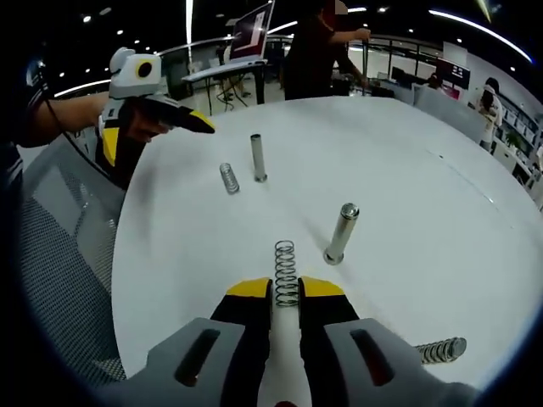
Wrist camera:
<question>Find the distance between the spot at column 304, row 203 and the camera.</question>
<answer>18.7 cm.</answer>
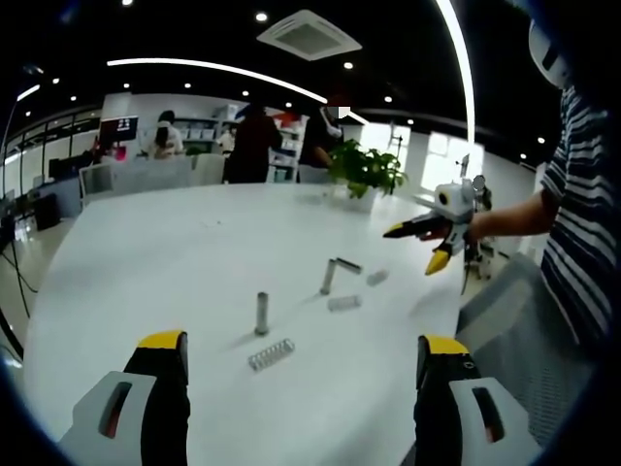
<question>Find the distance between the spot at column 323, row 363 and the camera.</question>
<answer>19.8 cm.</answer>
